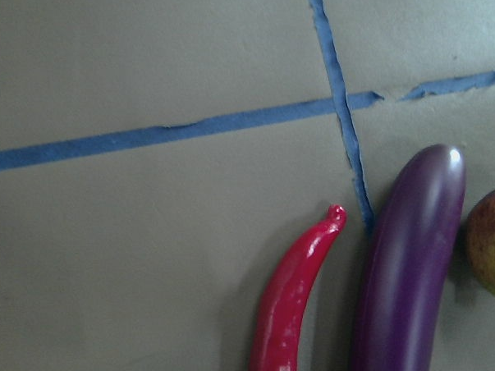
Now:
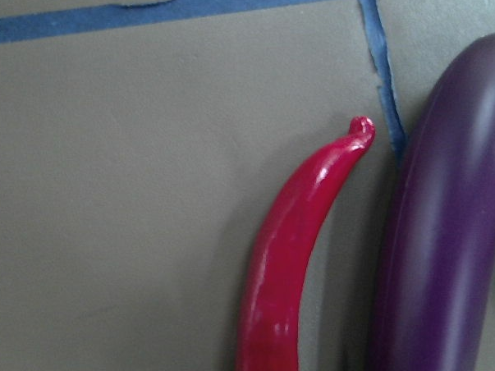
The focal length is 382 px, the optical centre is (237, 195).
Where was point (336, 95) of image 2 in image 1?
[321, 187]
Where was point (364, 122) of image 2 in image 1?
[339, 210]
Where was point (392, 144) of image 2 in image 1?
[364, 222]
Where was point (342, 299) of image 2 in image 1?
[327, 342]
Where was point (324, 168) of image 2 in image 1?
[311, 247]
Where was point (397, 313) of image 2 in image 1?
[366, 356]
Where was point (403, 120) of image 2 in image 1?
[372, 204]
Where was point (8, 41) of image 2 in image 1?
[80, 155]
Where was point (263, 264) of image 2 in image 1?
[269, 321]
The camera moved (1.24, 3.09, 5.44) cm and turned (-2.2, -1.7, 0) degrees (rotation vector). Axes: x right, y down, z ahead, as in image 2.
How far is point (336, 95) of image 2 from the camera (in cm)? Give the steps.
Match in image 1: (321, 187)
Lens distortion: small
With the camera's turn undone = (321, 187) rotated by (2.2, 1.7, 0) degrees = (333, 172)
Shift in y = 172 - 95 = 77 px
Pixels from centre = 172 - 195 = -23 px
Depth = (focal length * move down - pixels from centre * move ahead) / shift = (382 * 3.09 - (-23) * 5.44) / 77 = (1180.38 - (-125.12)) / 77 = 1305.5 / 77 = 17.0 cm
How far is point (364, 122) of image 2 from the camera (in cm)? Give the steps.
Match in image 1: (339, 210)
Lens distortion: small
With the camera's turn undone = (339, 210) rotated by (2.2, 1.7, 0) degrees = (351, 195)
Shift in y = 195 - 122 = 73 px
Pixels from centre = 195 - 195 = 0 px
Depth = (focal length * move down - pixels from centre * move ahead) / shift = (382 * 3.09 - 0 * 5.44) / 73 = (1180.38 - 0) / 73 = 1180.38 / 73 = 16.2 cm
